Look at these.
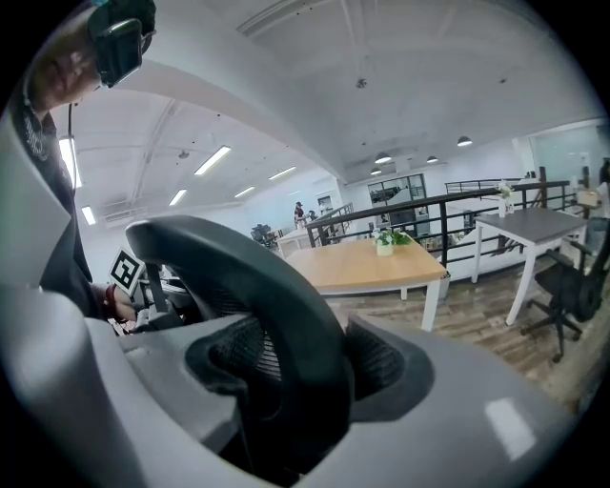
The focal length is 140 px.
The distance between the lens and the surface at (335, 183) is 19 feet.
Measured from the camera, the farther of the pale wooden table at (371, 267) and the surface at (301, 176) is the surface at (301, 176).
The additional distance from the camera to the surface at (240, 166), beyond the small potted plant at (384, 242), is 12 feet.
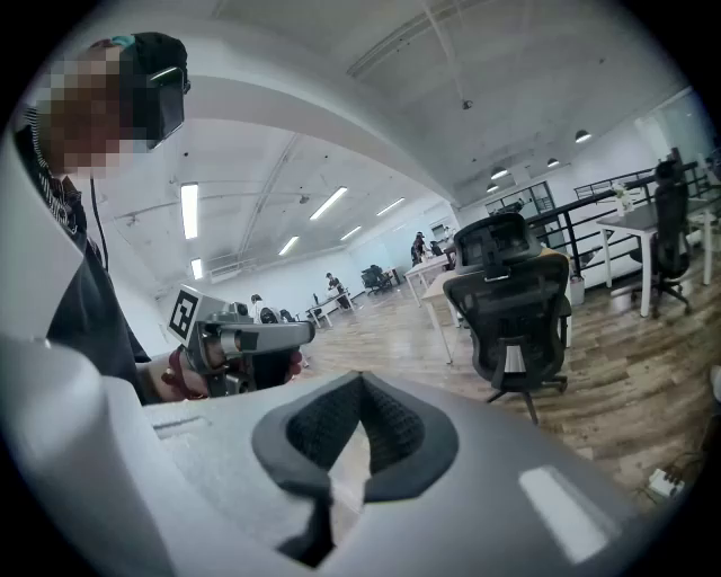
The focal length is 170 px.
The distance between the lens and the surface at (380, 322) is 12 feet.
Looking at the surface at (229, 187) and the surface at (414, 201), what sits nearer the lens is the surface at (229, 187).
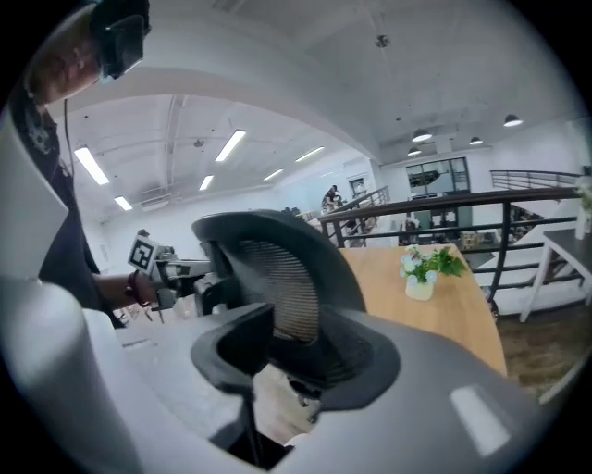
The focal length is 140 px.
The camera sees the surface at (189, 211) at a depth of 15 feet.
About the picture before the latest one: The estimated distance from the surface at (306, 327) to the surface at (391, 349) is 8 feet.
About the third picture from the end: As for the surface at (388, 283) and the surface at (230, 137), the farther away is the surface at (230, 137).
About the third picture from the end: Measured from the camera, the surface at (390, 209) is 5 feet away.
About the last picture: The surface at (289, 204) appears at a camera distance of 20 feet.
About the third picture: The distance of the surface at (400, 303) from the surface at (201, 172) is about 20 feet.
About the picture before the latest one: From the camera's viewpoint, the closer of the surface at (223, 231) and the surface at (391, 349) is the surface at (391, 349).
